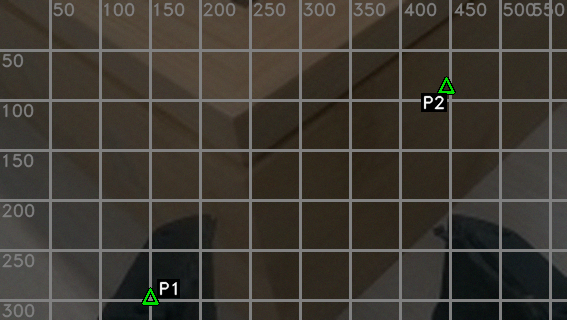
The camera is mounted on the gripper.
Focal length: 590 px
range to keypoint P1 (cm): 7
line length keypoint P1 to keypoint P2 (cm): 10
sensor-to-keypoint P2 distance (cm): 14
